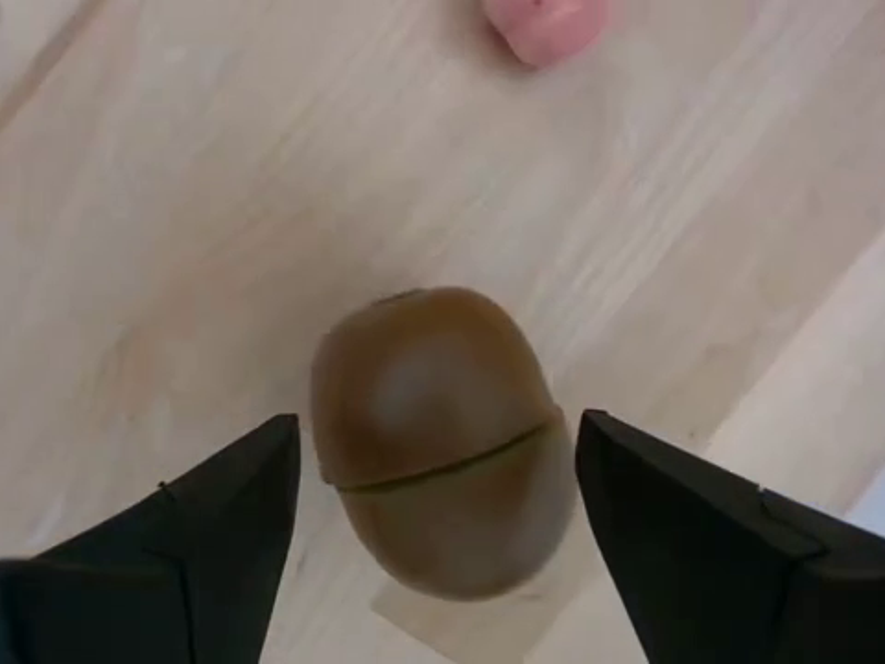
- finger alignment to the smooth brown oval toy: Right 0.2 cm, then down 0.2 cm.
